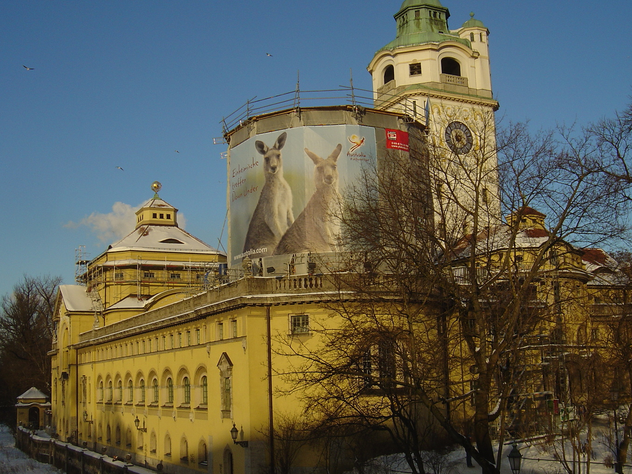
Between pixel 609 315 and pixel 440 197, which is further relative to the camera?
pixel 609 315

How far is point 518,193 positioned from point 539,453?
11140 mm

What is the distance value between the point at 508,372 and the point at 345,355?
15.5 feet

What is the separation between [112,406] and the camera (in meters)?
53.4

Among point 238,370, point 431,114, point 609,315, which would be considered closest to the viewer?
point 609,315

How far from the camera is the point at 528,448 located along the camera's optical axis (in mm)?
28333

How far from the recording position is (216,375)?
34.4 m

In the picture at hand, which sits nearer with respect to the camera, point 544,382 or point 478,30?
point 544,382

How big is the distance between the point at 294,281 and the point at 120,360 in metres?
24.9

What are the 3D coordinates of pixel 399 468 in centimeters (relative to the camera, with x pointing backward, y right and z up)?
(-2899, 333, -921)

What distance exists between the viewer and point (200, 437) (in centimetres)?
3640

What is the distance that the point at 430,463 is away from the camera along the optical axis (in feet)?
87.4

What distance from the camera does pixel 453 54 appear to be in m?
53.7

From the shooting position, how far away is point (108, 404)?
54.5 meters

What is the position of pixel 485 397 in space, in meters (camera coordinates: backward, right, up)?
(-19.36, 4.51, -4.27)

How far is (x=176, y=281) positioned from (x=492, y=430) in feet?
124

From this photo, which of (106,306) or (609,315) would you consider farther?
(106,306)

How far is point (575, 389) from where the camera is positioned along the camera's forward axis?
106 ft

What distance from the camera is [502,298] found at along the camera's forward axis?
24.3 m

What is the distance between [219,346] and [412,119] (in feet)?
55.1

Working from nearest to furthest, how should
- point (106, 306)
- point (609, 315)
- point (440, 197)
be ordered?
point (440, 197), point (609, 315), point (106, 306)

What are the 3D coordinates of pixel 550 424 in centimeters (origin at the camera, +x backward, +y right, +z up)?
(-2452, 792, -633)

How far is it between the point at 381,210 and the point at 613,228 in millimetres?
7099
